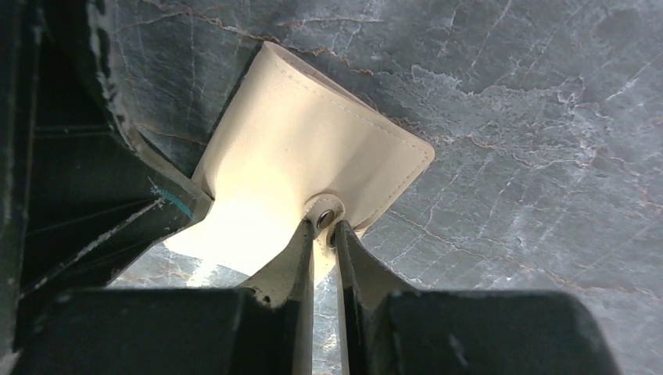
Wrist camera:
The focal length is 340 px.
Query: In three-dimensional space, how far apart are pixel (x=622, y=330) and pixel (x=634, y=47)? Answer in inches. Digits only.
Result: 8.0
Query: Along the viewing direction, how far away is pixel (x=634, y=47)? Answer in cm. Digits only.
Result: 12.4
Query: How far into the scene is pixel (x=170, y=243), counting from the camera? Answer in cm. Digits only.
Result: 16.4
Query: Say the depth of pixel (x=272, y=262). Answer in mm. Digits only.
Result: 95
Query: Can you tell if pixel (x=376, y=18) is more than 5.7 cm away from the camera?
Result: Yes
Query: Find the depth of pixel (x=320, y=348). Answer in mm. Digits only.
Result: 230
